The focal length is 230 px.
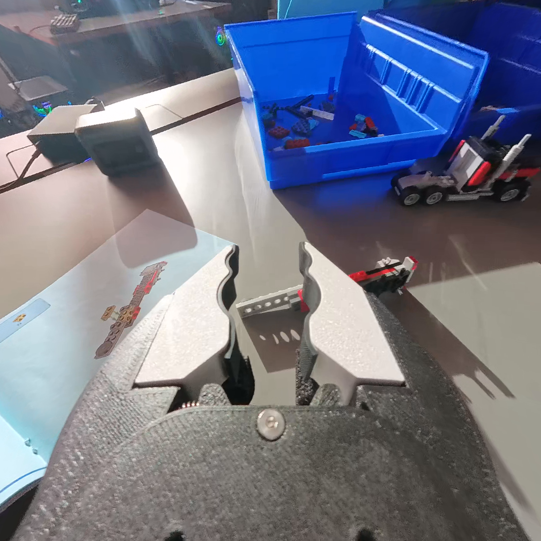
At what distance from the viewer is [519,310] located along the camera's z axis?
182 mm

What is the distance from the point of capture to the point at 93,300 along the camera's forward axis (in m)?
0.197

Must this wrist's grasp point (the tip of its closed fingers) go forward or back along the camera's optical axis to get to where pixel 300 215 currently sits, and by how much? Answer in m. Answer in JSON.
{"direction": "forward", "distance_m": 0.102}

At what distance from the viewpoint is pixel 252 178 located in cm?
29.6

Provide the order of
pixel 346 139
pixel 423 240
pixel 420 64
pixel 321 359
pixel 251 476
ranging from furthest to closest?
pixel 346 139
pixel 420 64
pixel 423 240
pixel 321 359
pixel 251 476

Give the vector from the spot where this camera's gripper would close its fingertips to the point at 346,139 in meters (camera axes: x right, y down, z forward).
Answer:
(0.113, -0.179, 0.186)

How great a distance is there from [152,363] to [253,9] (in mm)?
3888

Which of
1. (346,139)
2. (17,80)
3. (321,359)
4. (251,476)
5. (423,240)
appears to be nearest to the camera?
(251,476)

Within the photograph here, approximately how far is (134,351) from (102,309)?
15.7cm

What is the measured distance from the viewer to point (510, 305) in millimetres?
185

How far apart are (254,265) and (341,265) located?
8.2 centimetres

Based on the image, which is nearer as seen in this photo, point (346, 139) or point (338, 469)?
point (338, 469)

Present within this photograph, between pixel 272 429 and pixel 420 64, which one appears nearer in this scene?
pixel 272 429

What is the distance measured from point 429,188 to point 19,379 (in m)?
0.393

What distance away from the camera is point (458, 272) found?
0.672 feet

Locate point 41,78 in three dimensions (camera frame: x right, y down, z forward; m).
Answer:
(-1.630, -1.369, 1.618)

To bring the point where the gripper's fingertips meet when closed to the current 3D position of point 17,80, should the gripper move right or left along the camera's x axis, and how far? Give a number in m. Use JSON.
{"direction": "left", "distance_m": 2.356}

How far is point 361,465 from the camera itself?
0.044m

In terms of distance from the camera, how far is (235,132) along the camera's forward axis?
368 millimetres

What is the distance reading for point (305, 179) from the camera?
0.265 metres

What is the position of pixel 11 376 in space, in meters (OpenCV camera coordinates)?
(-0.185, 0.075, 0.162)

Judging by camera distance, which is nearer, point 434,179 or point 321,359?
point 321,359

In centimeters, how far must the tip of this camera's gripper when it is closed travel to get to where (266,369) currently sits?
8.8

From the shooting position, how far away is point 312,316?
0.083m

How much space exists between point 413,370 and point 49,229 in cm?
34.8

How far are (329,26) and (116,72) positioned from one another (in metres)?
1.962

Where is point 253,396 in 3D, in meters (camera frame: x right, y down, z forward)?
(-0.012, 0.085, 0.153)
